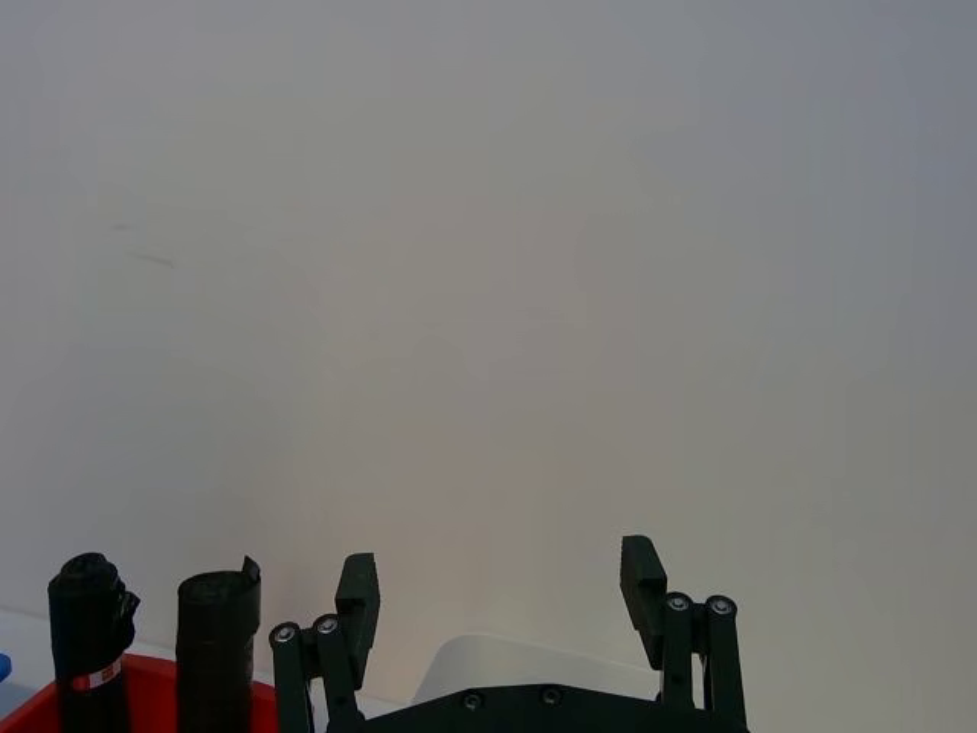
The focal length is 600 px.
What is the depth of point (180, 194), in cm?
46.6
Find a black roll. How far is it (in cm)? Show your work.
Location: (219, 622)
Endpoints: (178, 643), (252, 646)
Apparent size = sqrt((252 - 178)^2 + (646 - 643)^2) = 74 px
True size ≈ 4.4 cm
Distance from the camera = focal length * true size / apparent size = 600 * 4.4 / 74 = 35.7 cm
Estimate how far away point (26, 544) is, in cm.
56.1
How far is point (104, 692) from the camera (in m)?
0.391
